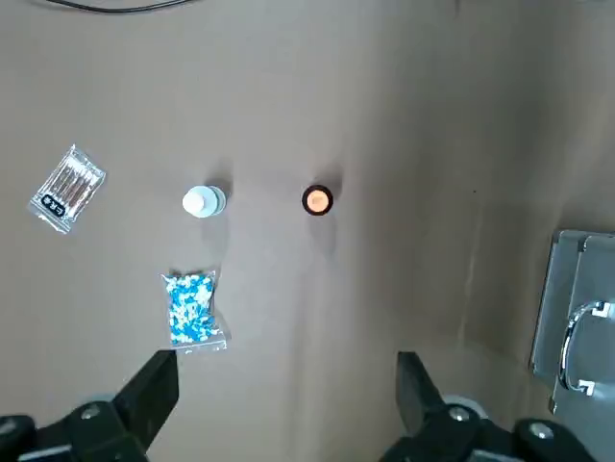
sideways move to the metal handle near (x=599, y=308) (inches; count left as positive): -13
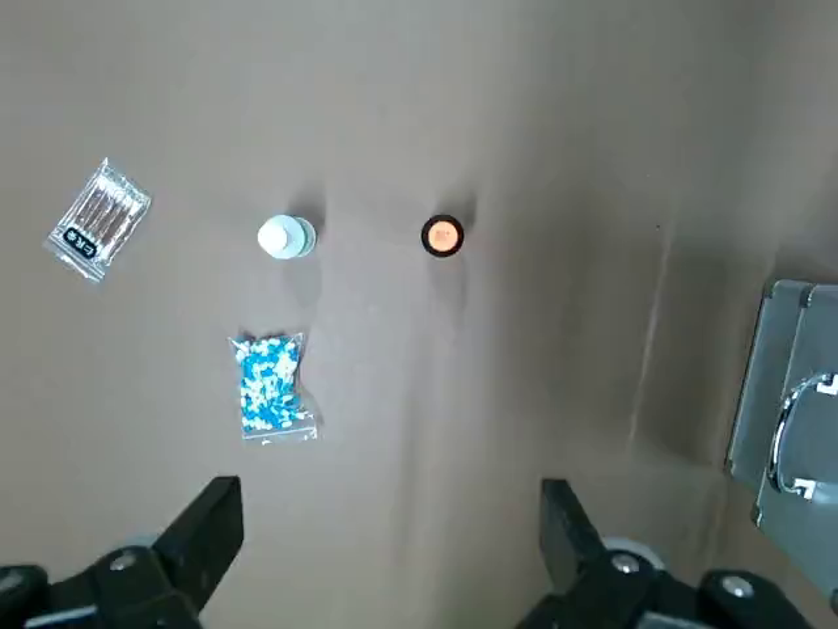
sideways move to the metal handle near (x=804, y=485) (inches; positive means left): -13
